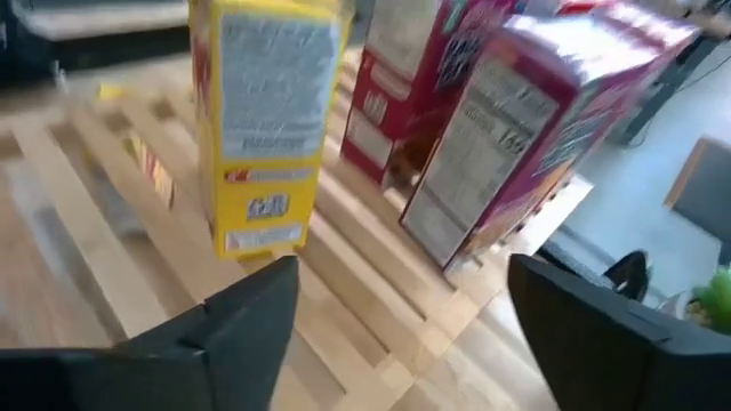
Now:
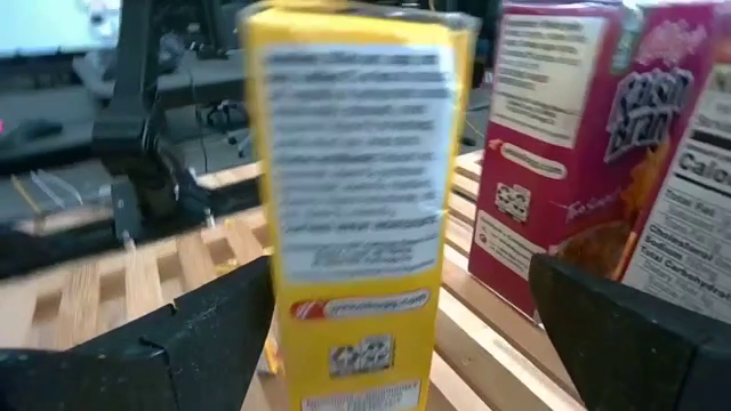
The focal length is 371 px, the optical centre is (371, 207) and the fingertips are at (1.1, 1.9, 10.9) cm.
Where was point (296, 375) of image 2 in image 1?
[224, 216]
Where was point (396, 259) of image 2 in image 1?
[294, 148]
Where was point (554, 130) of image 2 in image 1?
[405, 66]
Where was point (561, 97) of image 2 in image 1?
[411, 43]
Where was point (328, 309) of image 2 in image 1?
[249, 176]
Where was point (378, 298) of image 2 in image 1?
[281, 171]
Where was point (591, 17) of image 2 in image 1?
out of view
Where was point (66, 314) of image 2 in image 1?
out of view
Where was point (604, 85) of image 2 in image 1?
[439, 40]
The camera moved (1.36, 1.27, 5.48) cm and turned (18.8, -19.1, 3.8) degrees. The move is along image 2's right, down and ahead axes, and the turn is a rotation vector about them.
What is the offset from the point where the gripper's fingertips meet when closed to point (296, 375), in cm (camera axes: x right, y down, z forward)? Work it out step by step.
Match in image 1: (224, 216)
Lens distortion: small
Corrected for the turn = (224, 216) rotated by (-18.8, 19.1, -3.8) degrees = (356, 345)
Shift in x = 356 - 296 = 60 px
Pixels from centre = 356 - 371 = -15 px
Depth = (focal length · move right - pixels from centre · move ahead) / shift = (371 · 1.36 - (-15) · 5.48) / 60 = (504.56 - (-82.2)) / 60 = 586.76 / 60 = 9.8 cm
Right of the camera = (x - centre x) · depth / focal length = (296 - 371) · 9.8 / 371 = -2.0 cm
Down from the camera = (y - centre y) · depth / focal length = (375 - 207) · 9.8 / 371 = 4.4 cm
From the fingertips = (right, down, depth) - fingertips = (-2.0, 4.4, 9.8) - (1.1, 1.9, 10.9) = (-3.1, 2.5, -1.1) cm
Between the fingers? no
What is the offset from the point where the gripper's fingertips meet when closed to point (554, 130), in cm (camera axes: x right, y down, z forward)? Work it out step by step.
Match in image 1: (405, 66)
Lens distortion: small
Corrected for the turn = (405, 66) rotated by (-18.8, 19.1, -3.8) degrees = (527, 183)
Shift in y = 183 - 130 = 53 px
Pixels from centre = 183 - 207 = -24 px
Depth = (focal length · move down - pixels from centre · move ahead) / shift = (371 · 1.27 - (-24) · 5.48) / 53 = (471.17 - (-131.52)) / 53 = 602.69 / 53 = 11.4 cm
Right of the camera = (x - centre x) · depth / focal length = (554 - 371) · 11.4 / 371 = 5.6 cm
Down from the camera = (y - centre y) · depth / focal length = (130 - 207) · 11.4 / 371 = -2.4 cm
From the fingertips = (right, down, depth) - fingertips = (5.6, -2.4, 11.4) - (1.1, 1.9, 10.9) = (4.5, -4.3, 0.5) cm
Between the fingers? no
